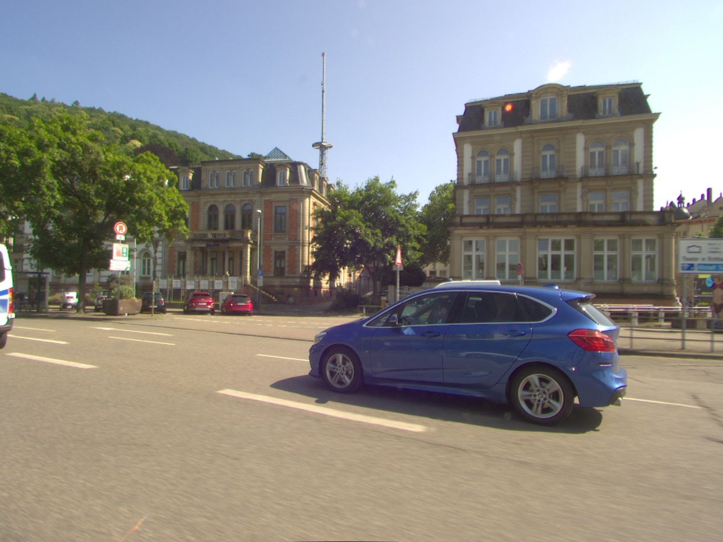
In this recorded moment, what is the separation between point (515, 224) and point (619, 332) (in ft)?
96.2

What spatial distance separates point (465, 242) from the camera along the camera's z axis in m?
38.9

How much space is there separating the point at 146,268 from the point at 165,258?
26.6 ft

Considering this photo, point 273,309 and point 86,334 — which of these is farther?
point 273,309

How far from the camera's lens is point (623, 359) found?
4720 millimetres

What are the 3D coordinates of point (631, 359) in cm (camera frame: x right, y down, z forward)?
(285, 90, 481)

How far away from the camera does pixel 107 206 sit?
22.4 m

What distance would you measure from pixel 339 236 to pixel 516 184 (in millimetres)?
16202

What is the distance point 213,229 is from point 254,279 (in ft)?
21.1

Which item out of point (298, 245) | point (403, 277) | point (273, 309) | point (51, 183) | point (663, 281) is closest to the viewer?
point (51, 183)

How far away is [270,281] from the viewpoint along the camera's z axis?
41.9 m

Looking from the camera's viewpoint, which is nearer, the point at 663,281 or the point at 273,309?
the point at 663,281

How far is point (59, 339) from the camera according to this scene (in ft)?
38.2

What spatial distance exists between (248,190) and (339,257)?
46.3ft

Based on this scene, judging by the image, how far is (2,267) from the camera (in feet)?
31.1

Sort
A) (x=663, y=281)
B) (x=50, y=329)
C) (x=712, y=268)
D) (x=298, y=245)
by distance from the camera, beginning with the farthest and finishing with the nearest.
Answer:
(x=298, y=245) → (x=663, y=281) → (x=50, y=329) → (x=712, y=268)

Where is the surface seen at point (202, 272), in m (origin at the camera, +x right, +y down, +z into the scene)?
(-15.62, 0.13, 42.75)

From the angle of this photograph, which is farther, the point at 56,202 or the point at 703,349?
the point at 56,202

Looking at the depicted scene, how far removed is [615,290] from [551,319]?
30214mm

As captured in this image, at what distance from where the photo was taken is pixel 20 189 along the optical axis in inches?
921

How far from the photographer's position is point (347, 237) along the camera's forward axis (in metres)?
32.7

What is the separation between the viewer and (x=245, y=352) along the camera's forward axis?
10464 millimetres

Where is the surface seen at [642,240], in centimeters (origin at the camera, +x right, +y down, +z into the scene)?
(1924, -204, 3137)
